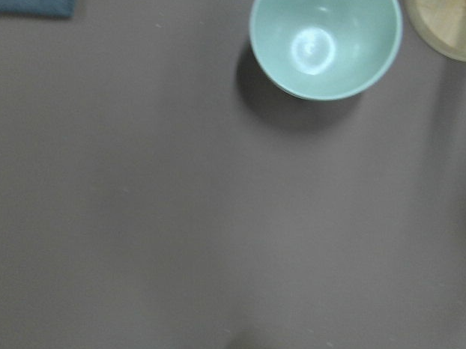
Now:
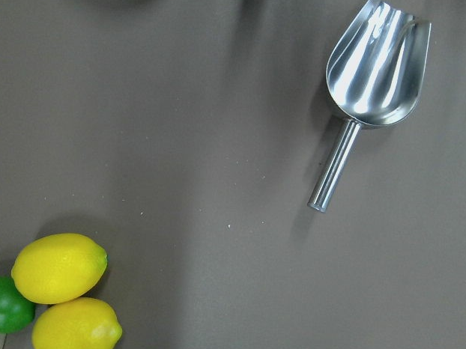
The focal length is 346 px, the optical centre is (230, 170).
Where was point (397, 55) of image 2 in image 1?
out of view
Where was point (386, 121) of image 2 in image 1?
out of view
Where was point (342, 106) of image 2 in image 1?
out of view
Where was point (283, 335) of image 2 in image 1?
out of view
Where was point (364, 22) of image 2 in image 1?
out of view
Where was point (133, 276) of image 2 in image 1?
out of view
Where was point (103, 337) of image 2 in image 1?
out of view
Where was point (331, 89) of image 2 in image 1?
out of view
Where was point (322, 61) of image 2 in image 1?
out of view
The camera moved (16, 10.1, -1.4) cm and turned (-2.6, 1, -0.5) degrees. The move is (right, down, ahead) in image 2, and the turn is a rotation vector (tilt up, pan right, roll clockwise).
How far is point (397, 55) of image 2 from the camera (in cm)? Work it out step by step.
In image 1: out of view, so can't triangulate
Depth ~ 35.2 cm
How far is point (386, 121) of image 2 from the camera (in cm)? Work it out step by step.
In image 1: out of view, so can't triangulate
Depth ~ 33.6 cm
